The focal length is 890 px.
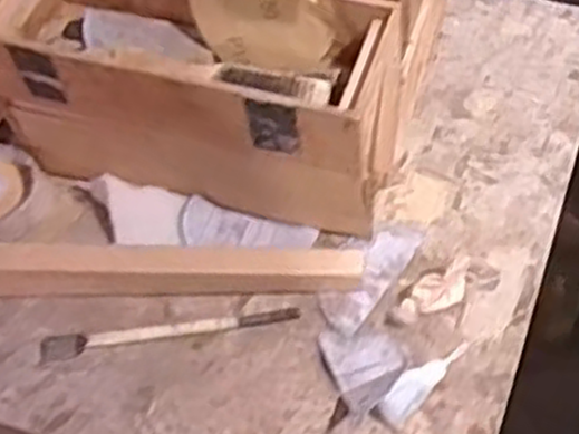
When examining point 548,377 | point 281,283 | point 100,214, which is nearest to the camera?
point 281,283

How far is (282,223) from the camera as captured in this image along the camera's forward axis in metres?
0.78

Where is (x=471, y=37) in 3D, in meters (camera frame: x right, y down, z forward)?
(0.182, -0.180, 0.876)

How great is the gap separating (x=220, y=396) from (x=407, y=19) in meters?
0.33

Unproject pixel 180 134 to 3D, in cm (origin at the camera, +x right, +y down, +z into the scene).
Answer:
(-8.7, -6.7, 74.1)

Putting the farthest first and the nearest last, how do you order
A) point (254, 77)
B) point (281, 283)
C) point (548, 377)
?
point (548, 377) > point (281, 283) > point (254, 77)

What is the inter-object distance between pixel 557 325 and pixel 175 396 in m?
0.84

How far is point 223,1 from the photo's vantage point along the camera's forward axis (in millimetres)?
716

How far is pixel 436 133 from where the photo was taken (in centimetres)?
82.1

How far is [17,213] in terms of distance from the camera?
77.8 centimetres

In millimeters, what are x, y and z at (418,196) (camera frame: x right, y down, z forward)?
(116, -18, 786)

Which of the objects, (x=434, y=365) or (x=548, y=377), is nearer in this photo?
(x=434, y=365)

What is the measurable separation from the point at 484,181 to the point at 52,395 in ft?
1.32

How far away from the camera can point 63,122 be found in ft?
2.50

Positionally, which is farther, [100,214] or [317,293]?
[100,214]

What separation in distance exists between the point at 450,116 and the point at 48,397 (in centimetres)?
42.6

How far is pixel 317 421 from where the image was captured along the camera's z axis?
684 millimetres

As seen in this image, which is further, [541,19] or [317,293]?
[541,19]

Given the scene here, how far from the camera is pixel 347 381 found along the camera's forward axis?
695mm

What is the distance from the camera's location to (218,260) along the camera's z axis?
2.428 feet

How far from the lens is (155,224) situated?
0.79 meters

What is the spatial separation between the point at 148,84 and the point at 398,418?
31.2 cm

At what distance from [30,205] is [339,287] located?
0.899ft
